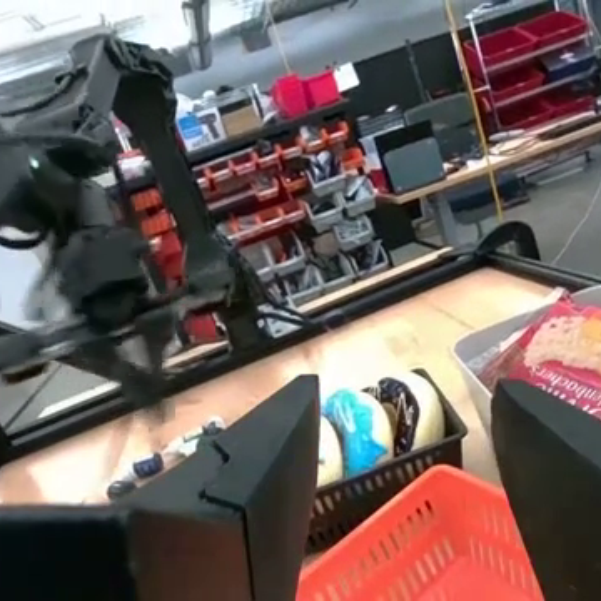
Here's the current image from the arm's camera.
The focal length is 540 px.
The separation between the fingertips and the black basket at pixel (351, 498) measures 243 millimetres.
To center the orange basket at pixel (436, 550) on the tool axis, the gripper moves 34 millimetres to the right and 170 millimetres down.
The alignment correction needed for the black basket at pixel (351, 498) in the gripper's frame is 12 millimetres to the left and 171 millimetres down.
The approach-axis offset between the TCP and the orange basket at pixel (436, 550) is 130 millimetres.
